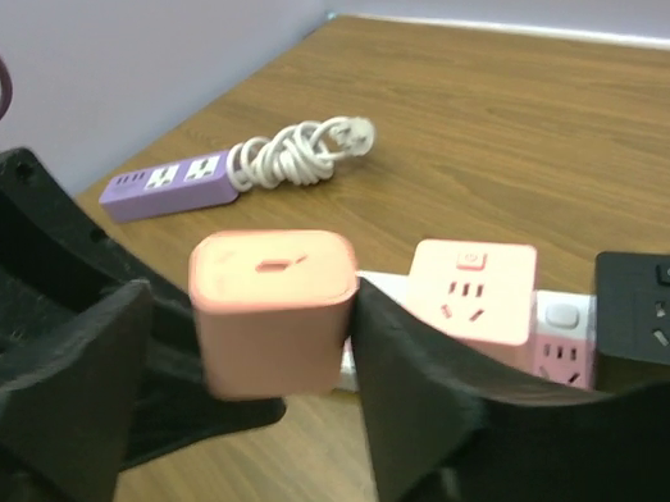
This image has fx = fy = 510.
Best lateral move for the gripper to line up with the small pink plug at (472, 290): right.
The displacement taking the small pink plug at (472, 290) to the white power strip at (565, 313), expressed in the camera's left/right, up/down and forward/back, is 67 mm to the right, 17 mm down and 36 mm forward.
